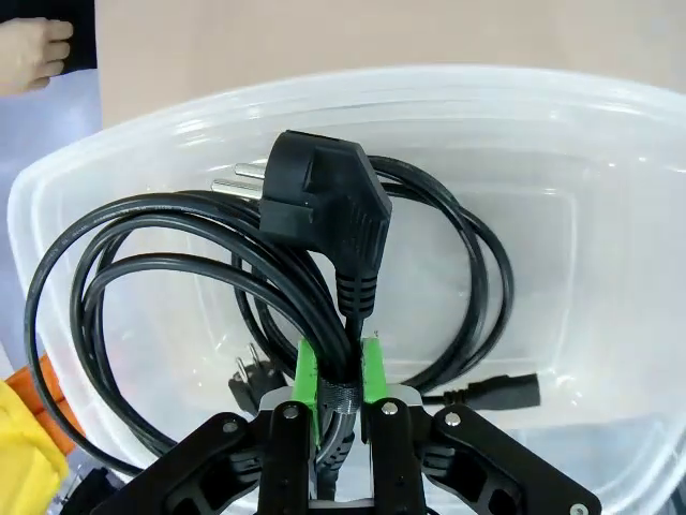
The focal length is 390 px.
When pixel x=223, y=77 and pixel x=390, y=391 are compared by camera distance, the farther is pixel x=223, y=77.
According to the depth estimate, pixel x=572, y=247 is 19 cm from the camera.
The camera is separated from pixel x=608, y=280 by 20 cm.
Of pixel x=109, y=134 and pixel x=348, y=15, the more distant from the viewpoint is pixel x=348, y=15.
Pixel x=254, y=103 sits 21 cm from the camera.
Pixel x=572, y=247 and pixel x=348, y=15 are 18 cm apart.
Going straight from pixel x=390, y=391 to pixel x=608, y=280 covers 18 cm.
